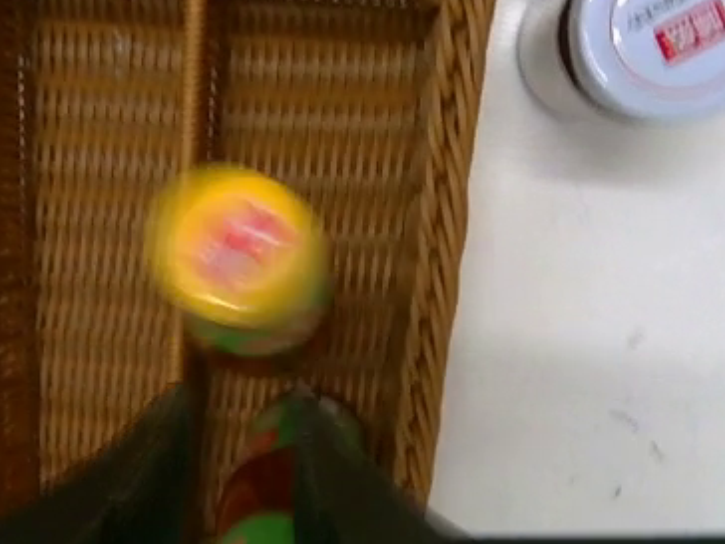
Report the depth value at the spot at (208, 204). 0.156m
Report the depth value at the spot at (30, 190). 0.341m
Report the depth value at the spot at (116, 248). 0.350m
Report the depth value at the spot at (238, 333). 0.169m
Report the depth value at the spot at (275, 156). 0.344m
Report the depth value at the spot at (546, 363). 0.367m
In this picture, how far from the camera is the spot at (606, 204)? 0.354m
